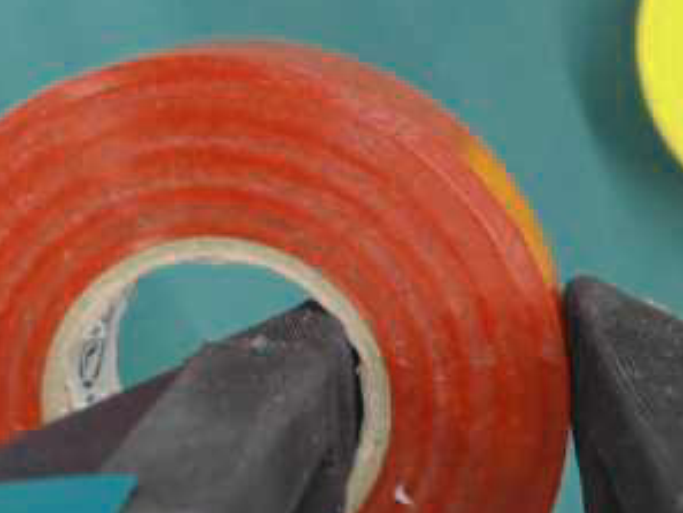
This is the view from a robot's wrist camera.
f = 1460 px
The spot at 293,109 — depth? Approx. 13.9cm.
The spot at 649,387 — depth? Approx. 11.2cm.
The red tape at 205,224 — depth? Approx. 14.4cm.
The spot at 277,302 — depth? Approx. 32.8cm.
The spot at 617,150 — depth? Approx. 31.0cm.
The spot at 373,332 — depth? Approx. 14.5cm.
